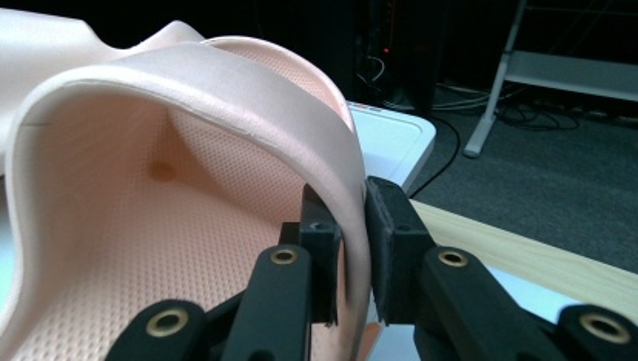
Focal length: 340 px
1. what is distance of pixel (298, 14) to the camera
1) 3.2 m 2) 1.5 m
2
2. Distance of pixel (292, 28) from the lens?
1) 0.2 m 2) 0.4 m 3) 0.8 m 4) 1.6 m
4
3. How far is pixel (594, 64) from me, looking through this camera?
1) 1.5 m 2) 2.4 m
1
